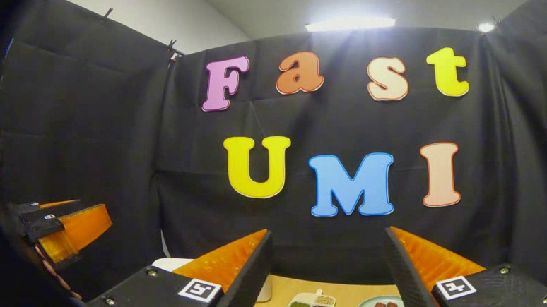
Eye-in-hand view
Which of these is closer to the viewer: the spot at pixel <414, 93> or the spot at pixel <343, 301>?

spot at pixel <343, 301>

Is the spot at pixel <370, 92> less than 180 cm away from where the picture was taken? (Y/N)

Y

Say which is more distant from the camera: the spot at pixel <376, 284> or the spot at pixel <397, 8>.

spot at pixel <397, 8>

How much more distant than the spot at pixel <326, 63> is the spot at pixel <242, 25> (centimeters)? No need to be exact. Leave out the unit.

187

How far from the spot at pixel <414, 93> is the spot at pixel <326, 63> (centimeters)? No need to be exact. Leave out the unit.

43

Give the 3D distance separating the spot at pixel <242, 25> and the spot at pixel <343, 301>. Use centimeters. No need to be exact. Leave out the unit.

355

